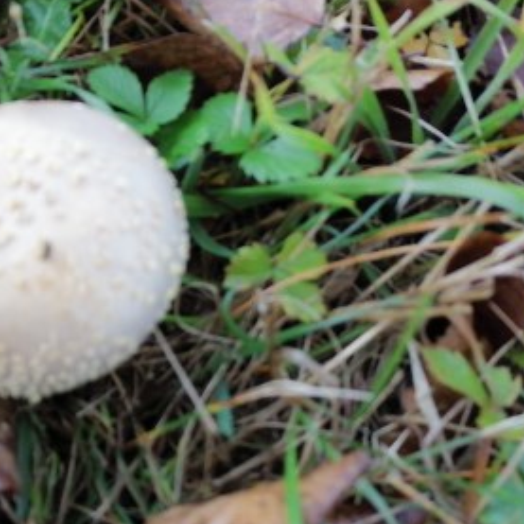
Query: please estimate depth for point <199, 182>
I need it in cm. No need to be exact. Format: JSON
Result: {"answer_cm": 38}
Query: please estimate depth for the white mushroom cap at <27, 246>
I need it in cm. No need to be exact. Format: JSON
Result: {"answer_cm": 31}
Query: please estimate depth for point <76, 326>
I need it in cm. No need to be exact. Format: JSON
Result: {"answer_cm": 32}
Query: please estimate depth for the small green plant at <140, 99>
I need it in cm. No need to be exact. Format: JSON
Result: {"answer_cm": 37}
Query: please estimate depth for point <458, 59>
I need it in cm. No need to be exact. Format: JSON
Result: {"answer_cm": 39}
